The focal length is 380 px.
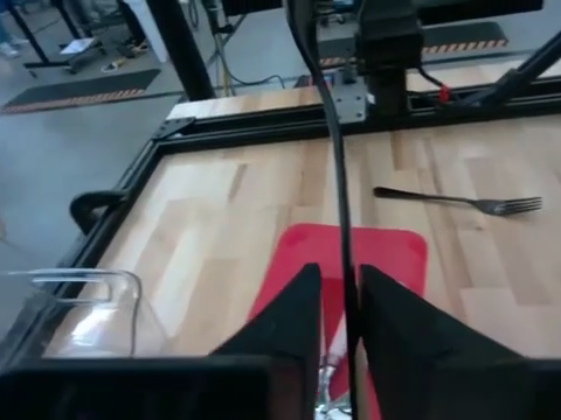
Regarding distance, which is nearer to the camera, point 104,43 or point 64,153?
point 64,153

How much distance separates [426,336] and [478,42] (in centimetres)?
300.7

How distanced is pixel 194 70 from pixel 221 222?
1.531 meters

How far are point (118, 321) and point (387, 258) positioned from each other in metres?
0.276

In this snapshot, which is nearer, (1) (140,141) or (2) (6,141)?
(1) (140,141)

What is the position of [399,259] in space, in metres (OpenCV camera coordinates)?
(0.105, 0.044, 0.327)

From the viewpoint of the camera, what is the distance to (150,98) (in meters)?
3.090

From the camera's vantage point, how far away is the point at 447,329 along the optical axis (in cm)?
6.5

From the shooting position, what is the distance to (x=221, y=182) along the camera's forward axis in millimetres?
537

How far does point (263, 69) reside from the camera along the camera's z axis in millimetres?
3028

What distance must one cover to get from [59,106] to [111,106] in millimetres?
576

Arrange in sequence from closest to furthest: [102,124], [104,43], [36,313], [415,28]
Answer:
[36,313] → [415,28] → [102,124] → [104,43]

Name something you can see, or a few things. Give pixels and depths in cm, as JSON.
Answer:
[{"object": "black utensil", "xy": [479, 204], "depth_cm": 39.9}]

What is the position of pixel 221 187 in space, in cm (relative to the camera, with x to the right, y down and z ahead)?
(-8.0, -3.1, 53.0)

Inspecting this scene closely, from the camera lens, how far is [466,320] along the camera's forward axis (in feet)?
1.017

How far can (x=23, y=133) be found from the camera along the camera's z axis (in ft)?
10.072

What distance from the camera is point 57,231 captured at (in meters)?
2.038

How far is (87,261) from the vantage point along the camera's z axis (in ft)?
1.489
